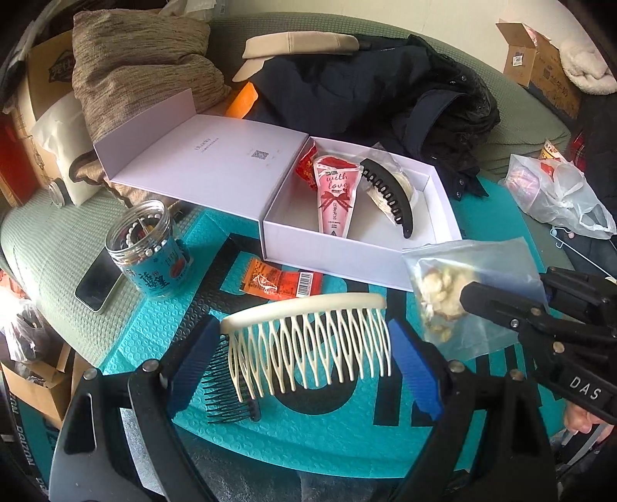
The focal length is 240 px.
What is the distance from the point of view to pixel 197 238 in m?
0.281

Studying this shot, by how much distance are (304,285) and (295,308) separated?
0.130 meters

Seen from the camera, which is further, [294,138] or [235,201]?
[294,138]

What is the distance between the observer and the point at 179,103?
0.312 metres

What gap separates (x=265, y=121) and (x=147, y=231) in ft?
0.901

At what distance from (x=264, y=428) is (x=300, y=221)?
0.243 m

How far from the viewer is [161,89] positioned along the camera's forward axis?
0.886 ft

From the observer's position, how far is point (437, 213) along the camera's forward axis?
0.312 metres

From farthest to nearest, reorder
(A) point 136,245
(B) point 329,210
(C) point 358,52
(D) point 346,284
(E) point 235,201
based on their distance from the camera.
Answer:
(C) point 358,52 → (B) point 329,210 → (D) point 346,284 → (E) point 235,201 → (A) point 136,245

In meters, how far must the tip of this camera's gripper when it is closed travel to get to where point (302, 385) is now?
0.098

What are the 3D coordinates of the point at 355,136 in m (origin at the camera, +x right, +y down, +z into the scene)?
(0.087, -0.191, 0.366)

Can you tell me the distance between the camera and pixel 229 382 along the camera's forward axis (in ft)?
0.571

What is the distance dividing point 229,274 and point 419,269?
0.193 m

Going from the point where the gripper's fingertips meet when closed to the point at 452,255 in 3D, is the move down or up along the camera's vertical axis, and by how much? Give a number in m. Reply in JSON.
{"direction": "up", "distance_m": 0.031}

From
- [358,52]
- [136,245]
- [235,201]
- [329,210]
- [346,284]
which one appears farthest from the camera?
[358,52]

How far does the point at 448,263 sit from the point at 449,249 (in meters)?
0.010

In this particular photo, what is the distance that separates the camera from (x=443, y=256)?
0.124 metres

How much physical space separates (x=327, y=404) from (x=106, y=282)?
0.293 metres

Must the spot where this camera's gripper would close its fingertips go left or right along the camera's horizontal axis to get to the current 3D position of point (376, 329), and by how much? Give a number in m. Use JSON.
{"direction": "right", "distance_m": 0.036}

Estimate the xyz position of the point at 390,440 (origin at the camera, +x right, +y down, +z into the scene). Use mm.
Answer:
(74, 166, 145)

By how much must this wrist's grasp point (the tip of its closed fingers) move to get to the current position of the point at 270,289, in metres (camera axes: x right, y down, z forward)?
(-0.034, 0.007, 0.108)

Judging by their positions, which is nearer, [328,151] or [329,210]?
[329,210]

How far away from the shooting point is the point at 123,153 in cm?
23.4

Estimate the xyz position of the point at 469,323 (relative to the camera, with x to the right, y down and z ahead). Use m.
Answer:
(0.098, 0.044, 0.111)

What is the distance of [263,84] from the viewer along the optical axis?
0.323 m

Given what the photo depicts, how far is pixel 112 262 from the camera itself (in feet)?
0.795

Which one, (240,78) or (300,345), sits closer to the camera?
(300,345)
